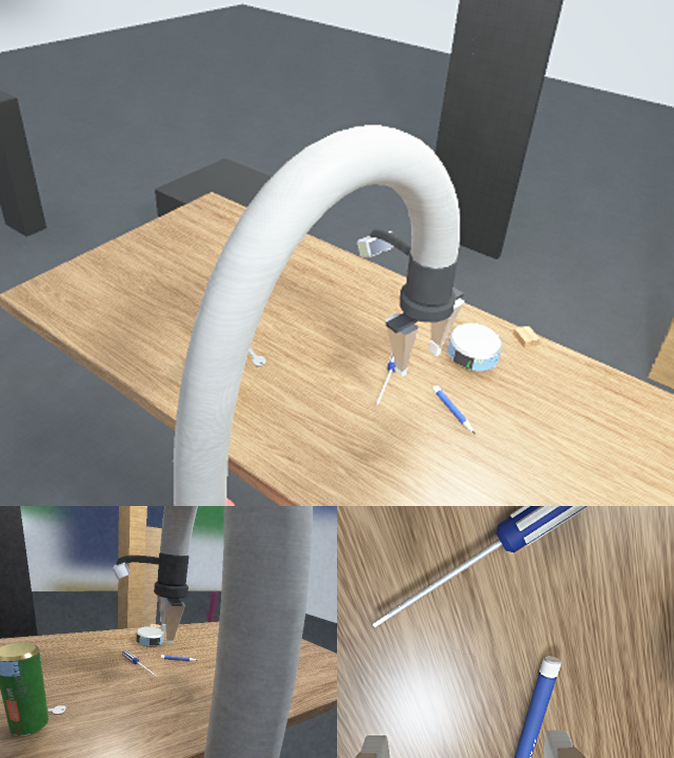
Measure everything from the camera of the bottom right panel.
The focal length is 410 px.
### What horizontal-and-vertical displacement aligns the gripper with the screwdriver?
3 cm to the right / 8 cm up

### How far is it, along the gripper's heading, from the fingertips to the screwdriver?
7 cm

### need to line the fingers up with the pen, which way, left or right?
right

### Tell me how much farther the gripper must advance to line up with the pen.
8 cm

